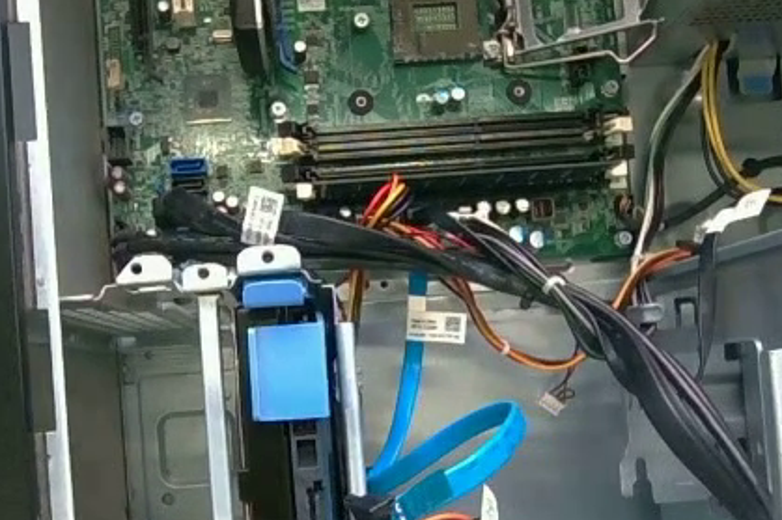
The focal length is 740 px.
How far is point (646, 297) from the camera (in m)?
0.324
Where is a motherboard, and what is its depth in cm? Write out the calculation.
Pixel: (310, 53)
Endpoints: (103, 81), (622, 81)
Apparent size = 622 − 103 = 519 px
True size ≈ 24.3 cm
Distance from the camera = focal length × true size ÷ apparent size = 740 × 24.3 ÷ 519 = 34.6 cm
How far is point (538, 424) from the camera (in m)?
0.360
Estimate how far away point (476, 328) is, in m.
0.360
